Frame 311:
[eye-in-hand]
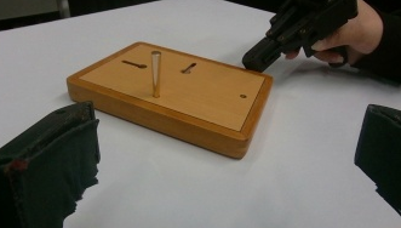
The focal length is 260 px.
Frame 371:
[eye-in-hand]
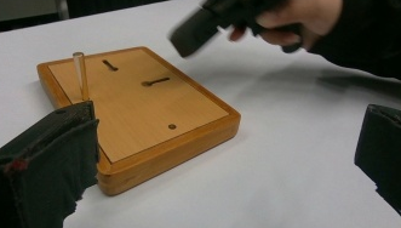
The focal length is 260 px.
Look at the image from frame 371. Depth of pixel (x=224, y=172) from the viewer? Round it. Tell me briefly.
Looks like 8 in.
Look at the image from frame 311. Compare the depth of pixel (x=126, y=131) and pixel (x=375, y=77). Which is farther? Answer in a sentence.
That would be pixel (x=375, y=77).
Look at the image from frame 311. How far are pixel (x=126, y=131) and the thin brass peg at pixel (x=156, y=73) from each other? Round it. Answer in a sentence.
It comes to 2 in.
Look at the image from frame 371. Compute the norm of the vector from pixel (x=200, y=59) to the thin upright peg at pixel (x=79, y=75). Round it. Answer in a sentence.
It comes to 7 in.
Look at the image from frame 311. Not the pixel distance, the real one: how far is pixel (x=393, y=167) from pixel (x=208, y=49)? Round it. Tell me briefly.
About 13 in apart.
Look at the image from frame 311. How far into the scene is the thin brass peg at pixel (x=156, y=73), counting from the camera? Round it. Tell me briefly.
Somewhere near 9 in.
